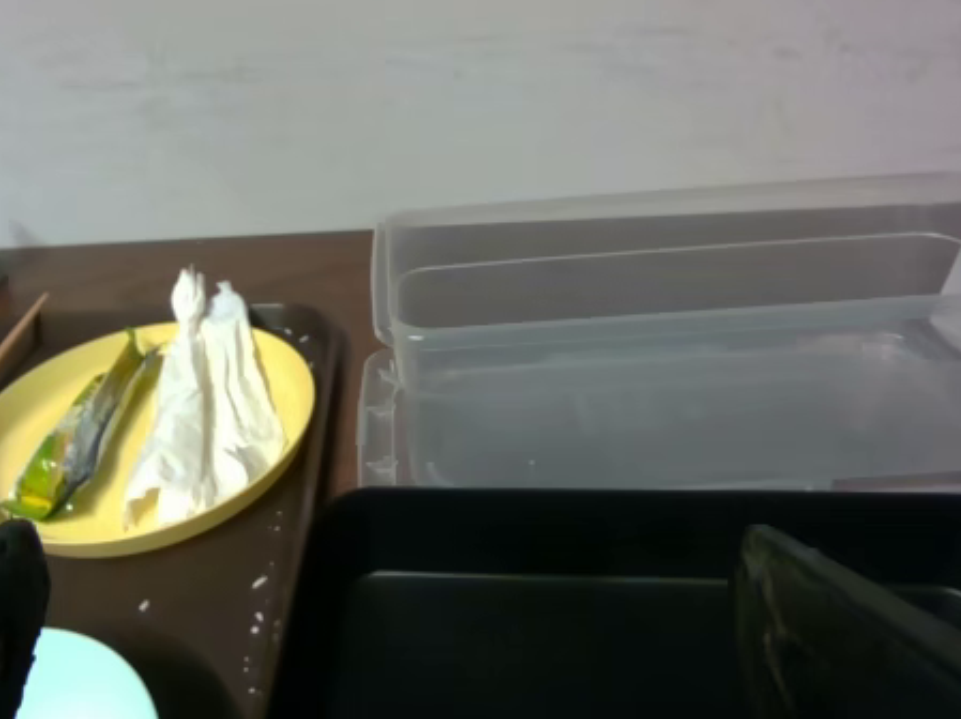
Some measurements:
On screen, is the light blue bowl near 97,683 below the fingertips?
yes
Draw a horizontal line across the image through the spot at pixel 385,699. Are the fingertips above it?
yes
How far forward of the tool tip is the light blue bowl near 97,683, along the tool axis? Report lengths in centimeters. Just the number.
8.2
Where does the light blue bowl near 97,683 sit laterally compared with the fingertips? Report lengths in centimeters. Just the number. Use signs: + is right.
-9.1
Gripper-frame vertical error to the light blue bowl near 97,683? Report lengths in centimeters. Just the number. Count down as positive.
12.4
